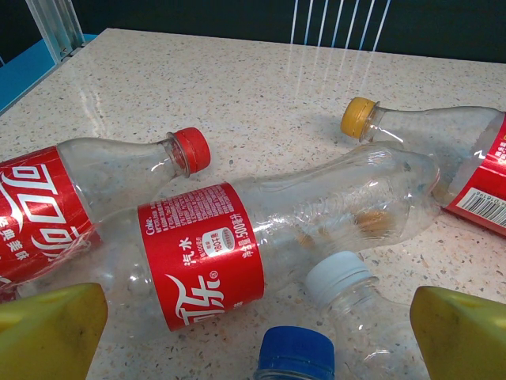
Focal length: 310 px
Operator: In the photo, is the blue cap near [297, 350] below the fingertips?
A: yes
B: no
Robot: A
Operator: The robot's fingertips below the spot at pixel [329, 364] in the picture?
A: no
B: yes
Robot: A
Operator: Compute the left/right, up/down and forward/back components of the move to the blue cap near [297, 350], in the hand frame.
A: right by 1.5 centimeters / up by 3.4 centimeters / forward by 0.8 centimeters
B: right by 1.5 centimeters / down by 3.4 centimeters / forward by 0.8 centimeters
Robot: B
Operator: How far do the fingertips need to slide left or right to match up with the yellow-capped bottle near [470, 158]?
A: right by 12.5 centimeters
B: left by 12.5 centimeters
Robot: A
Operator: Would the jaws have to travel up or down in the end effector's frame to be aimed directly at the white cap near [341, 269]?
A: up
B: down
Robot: B
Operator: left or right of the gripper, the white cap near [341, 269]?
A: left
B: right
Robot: B
